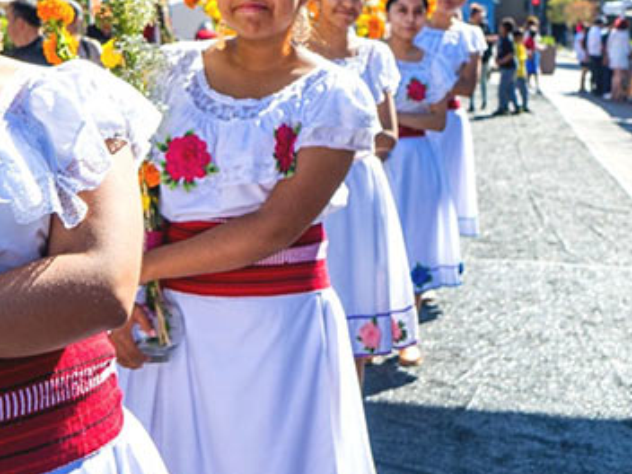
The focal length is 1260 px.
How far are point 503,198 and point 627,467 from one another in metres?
8.43

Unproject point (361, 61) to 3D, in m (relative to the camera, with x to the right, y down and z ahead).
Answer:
(0.21, -0.82, 5.88)

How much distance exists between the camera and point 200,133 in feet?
10.8

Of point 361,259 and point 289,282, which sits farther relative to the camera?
point 361,259

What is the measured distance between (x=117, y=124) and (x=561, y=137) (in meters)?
18.8

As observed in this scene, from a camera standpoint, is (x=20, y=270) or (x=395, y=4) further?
(x=395, y=4)

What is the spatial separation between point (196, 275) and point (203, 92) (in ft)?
1.71

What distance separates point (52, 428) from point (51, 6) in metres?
1.96

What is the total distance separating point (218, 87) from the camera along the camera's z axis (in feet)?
11.3

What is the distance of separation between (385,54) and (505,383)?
1.81 meters

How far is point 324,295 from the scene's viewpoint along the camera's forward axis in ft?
11.4

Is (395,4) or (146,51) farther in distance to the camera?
(395,4)

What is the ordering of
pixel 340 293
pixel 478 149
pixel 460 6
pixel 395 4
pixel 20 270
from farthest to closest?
1. pixel 478 149
2. pixel 460 6
3. pixel 395 4
4. pixel 340 293
5. pixel 20 270

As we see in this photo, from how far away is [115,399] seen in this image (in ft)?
6.97

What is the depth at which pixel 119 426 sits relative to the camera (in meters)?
2.11

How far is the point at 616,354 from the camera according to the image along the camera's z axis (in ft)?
23.3

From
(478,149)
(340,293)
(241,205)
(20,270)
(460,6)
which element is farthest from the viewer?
(478,149)

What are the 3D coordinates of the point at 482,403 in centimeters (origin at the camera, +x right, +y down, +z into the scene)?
(79, 79, 610)

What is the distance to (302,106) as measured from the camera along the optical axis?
3292 millimetres

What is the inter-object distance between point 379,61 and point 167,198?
2.77m

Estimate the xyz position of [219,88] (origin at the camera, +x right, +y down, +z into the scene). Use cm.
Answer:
(-26, -41, 344)

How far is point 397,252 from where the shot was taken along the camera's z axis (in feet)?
19.0

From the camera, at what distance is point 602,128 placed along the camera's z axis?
873 inches
